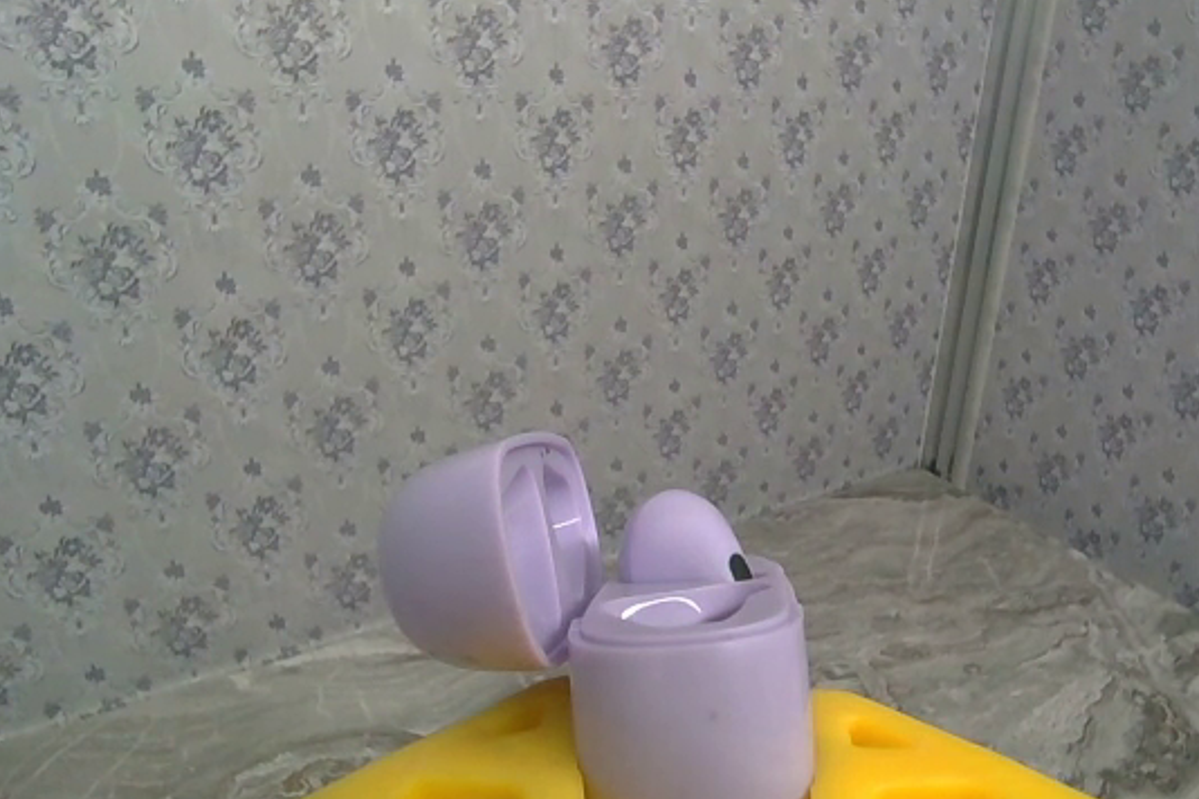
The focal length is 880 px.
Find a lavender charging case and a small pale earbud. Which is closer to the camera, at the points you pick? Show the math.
Lavender charging case: at (685, 656), depth ≈ 6.6 cm
Small pale earbud: at (681, 539), depth ≈ 9.3 cm
Compare the depths: 6.6 < 9.3
Closer: lavender charging case
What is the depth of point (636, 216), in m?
0.71
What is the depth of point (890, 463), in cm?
100.9
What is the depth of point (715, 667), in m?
0.07
